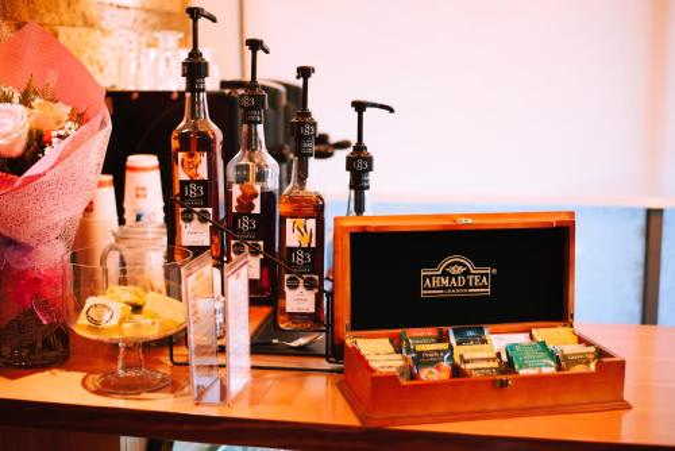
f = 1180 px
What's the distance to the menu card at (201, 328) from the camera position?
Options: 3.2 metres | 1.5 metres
1.5 metres
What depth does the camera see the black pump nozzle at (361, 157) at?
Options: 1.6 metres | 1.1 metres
1.6 metres
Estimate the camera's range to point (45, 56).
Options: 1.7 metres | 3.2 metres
1.7 metres
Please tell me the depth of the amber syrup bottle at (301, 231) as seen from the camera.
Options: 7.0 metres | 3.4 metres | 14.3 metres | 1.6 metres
1.6 metres
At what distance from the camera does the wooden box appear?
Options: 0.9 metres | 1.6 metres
1.6 metres
